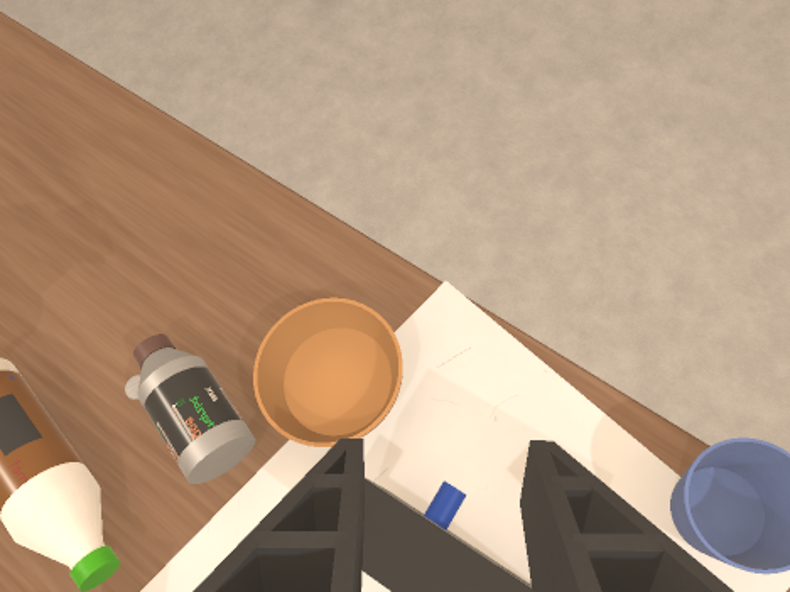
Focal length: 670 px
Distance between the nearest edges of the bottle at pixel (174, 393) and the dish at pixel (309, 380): 17 mm
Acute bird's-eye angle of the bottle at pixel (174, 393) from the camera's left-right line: 53°
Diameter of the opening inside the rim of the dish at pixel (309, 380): 107 mm
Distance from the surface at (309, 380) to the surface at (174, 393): 102 mm
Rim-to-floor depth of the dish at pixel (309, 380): 33 mm
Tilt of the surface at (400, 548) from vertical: 90°
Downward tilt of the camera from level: 67°
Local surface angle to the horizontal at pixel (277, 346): 73°
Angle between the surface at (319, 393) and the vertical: 90°
